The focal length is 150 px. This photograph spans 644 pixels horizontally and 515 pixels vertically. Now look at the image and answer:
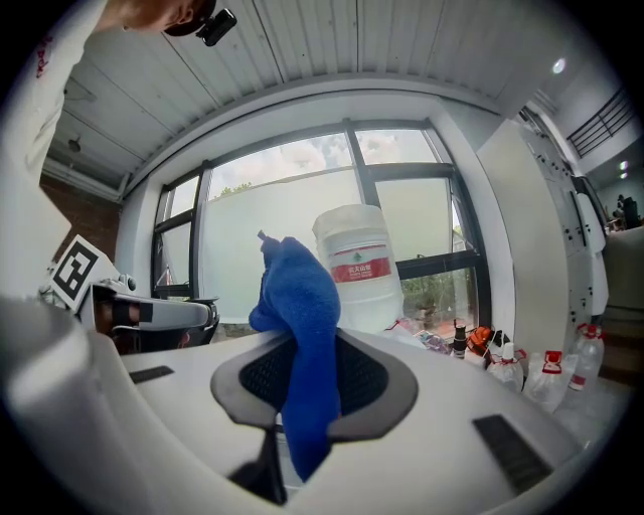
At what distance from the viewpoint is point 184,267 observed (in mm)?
1381

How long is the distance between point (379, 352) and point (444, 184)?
1.737m

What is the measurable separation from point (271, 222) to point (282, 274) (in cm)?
127.3

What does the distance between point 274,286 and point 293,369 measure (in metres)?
0.058

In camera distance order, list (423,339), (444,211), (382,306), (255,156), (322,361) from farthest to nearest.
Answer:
(255,156), (444,211), (423,339), (382,306), (322,361)

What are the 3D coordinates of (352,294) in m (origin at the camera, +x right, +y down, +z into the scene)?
(0.096, 0.118, 0.446)

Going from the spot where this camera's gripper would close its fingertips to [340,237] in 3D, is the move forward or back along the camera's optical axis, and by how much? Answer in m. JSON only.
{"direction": "forward", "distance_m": 0.367}

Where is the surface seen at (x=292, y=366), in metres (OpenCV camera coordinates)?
(-0.019, 0.074, 0.087)

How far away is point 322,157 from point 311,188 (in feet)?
1.223

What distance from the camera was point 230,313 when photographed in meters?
1.226

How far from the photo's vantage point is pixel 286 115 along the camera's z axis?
1.117 m

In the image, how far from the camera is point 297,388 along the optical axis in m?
0.083

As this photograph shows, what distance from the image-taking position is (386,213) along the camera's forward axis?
1210 millimetres

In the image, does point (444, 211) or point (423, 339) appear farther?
point (444, 211)

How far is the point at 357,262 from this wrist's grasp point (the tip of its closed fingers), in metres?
0.362

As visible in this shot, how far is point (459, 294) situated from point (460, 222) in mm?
672

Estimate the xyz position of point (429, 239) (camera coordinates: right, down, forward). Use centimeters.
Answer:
(96.2, -13.7, 118.6)

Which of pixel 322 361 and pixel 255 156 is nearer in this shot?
pixel 322 361

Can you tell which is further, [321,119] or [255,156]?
[255,156]

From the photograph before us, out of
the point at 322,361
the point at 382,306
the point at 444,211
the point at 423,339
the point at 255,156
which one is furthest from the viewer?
the point at 255,156

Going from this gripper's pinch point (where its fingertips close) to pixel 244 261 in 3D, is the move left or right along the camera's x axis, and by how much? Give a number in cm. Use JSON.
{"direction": "left", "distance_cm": 67.7}

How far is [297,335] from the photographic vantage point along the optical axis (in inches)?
3.45

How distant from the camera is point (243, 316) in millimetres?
1205

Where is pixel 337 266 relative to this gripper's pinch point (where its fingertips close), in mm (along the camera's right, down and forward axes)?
(60, -19, 375)

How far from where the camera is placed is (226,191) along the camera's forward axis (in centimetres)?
141.8

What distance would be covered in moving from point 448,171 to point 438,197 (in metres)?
0.267

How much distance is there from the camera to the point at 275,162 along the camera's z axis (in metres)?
1.374
